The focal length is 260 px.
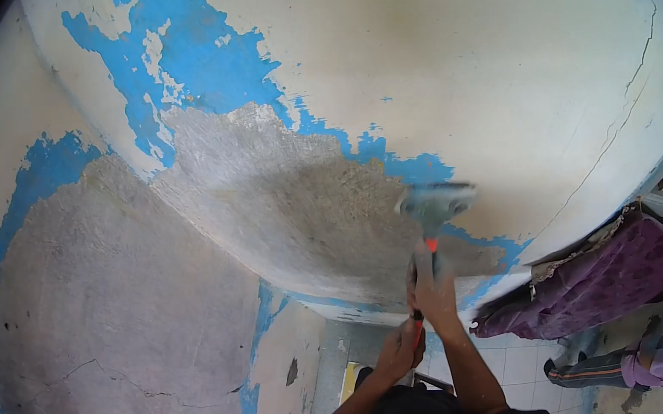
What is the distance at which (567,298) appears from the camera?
1.527 ft

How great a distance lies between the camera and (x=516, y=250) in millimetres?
393

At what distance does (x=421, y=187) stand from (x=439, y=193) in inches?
0.94

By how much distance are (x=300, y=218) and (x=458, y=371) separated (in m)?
0.371

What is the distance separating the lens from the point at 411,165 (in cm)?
28.5

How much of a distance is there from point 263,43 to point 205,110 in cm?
12.2

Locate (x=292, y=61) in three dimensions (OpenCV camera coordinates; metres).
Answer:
(-0.035, -0.126, 0.200)

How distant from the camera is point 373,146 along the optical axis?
0.892ft

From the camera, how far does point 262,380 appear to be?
0.943 m

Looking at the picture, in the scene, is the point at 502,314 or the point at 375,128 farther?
the point at 502,314

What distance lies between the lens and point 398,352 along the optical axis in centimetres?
35.6

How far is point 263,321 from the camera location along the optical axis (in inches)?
39.14

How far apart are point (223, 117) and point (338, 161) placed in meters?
0.147

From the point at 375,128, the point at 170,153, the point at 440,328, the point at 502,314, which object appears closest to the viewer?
the point at 375,128

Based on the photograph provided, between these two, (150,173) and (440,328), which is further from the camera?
(150,173)

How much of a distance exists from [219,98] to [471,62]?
0.801 feet

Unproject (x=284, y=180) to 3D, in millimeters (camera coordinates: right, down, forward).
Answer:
(-67, -38, 366)

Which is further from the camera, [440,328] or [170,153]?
[170,153]

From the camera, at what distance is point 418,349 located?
1.229 feet

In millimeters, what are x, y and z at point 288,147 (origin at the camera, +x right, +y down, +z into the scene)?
(-51, -71, 303)

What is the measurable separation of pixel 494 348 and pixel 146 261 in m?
2.124

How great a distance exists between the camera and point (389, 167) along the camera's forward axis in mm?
298

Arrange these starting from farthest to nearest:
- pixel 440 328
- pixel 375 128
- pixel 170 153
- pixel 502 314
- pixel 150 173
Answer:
pixel 502 314 → pixel 150 173 → pixel 170 153 → pixel 440 328 → pixel 375 128
